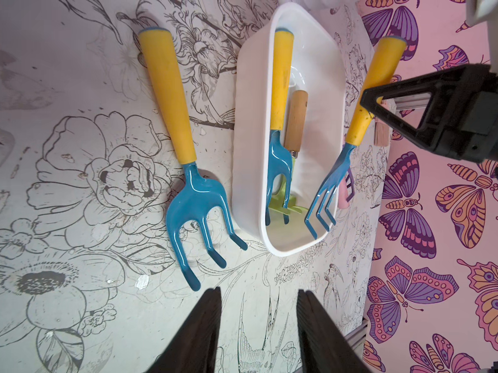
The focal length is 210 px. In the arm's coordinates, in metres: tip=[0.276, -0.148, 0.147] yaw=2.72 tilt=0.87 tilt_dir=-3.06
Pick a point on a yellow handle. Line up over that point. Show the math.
Yellow handle: pixel (157, 47)
Spot straight below the gripper: (149, 232)
Offset right in the image ~ 0.003 m
Offset up in the image ~ 0.143 m
Image right, in the arm's axes = (cos(yaw), sin(yaw)) = (cos(2.72), sin(2.72)) = (-0.912, 0.409)
Image up, in the arm's axes = (-sin(yaw), cos(yaw)) = (-0.409, -0.912)
Move = offset right * image right + offset up * image up = 0.003 * (-0.912, 0.409) + 0.143 * (-0.409, -0.912) = (-0.061, -0.129) m
New position = tip + move = (0.276, -0.148) + (-0.061, -0.129) = (0.215, -0.277) m
Length of the move = sqrt((-0.061)**2 + (-0.129)**2) = 0.143 m
Lined up to begin with (within 0.02 m)? 0.143 >= 0.02, so no
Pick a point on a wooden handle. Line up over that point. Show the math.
Wooden handle: pixel (298, 105)
Spot straight below the gripper: (149, 232)
Offset right in the image ~ 0.191 m
Offset up in the image ~ 0.135 m
Image right, in the arm's axes = (cos(yaw), sin(yaw)) = (cos(2.72), sin(2.72)) = (-0.912, 0.409)
Image up, in the arm's axes = (-sin(yaw), cos(yaw)) = (-0.409, -0.912)
Move = offset right * image right + offset up * image up = 0.191 * (-0.912, 0.409) + 0.135 * (-0.409, -0.912) = (-0.229, -0.045) m
New position = tip + move = (0.276, -0.148) + (-0.229, -0.045) = (0.047, -0.193) m
Length of the move = sqrt((-0.229)**2 + (-0.045)**2) = 0.233 m
Lined up to begin with (within 0.02 m)? 0.233 >= 0.02, so no
